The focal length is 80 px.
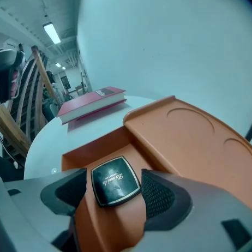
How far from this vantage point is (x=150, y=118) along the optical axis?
0.453 ft

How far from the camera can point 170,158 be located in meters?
0.085

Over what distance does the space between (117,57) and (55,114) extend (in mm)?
1960

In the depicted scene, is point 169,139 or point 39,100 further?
point 39,100

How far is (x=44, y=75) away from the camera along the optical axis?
138.8 centimetres

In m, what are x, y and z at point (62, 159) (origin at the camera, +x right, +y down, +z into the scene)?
(-0.099, 0.055, 0.100)

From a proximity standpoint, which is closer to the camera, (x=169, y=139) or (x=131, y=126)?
(x=169, y=139)

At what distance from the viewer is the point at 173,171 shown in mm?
76

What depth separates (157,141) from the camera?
10.4 cm

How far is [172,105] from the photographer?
0.162m

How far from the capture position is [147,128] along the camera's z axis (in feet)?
0.397

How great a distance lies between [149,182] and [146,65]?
1.472 feet

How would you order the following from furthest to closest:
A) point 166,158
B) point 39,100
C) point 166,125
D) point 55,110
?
1. point 55,110
2. point 39,100
3. point 166,125
4. point 166,158

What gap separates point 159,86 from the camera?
0.345m

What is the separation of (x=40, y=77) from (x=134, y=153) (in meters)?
2.829

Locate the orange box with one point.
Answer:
[192, 138]

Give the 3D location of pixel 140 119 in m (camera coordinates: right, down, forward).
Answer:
(0.025, -0.010, 0.136)

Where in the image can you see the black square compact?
[115, 179]

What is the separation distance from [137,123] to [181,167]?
83 millimetres
